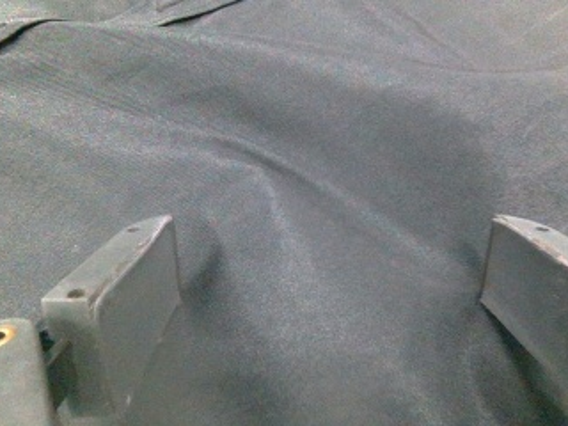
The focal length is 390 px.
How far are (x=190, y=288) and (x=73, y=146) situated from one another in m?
0.090

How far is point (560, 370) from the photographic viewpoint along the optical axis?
0.071 m

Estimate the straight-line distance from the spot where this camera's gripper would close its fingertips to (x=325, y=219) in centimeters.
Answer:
1.7

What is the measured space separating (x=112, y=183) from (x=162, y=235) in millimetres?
75

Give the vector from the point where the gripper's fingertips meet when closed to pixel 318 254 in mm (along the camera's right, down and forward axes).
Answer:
(-2, 4, 4)

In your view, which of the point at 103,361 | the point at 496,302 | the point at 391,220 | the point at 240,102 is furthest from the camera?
the point at 240,102

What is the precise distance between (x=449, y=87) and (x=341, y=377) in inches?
5.43

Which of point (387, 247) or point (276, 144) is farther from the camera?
point (276, 144)

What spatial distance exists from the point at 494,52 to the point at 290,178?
13.0cm

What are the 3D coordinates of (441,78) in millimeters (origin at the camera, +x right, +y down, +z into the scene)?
(72, -62, 175)

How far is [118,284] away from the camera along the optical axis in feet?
0.226

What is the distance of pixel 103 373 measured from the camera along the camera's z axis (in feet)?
0.212

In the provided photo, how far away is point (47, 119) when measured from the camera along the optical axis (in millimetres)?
169

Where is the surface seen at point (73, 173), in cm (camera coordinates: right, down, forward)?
(-8.2, -1.6, 15.3)

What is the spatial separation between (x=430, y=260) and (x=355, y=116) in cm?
8.0

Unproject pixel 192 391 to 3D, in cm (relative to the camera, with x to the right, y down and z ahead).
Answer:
(-2.2, 4.4, 9.5)

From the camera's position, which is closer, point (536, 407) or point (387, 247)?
point (536, 407)

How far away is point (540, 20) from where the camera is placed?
0.199 m

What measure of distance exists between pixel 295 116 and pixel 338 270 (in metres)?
0.087

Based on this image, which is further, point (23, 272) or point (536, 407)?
point (23, 272)

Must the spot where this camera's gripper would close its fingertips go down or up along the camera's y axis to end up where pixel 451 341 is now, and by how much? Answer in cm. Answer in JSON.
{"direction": "down", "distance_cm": 2.4}

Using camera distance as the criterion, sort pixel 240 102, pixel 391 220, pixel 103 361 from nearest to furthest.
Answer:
pixel 103 361 → pixel 391 220 → pixel 240 102

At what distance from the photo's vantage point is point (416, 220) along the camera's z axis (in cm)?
12.4

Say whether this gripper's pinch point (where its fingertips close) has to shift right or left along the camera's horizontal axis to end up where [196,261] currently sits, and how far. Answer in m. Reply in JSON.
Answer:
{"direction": "left", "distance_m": 0.040}

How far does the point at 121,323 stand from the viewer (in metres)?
0.070

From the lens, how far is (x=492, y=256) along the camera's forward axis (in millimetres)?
91

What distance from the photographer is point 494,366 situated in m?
0.089
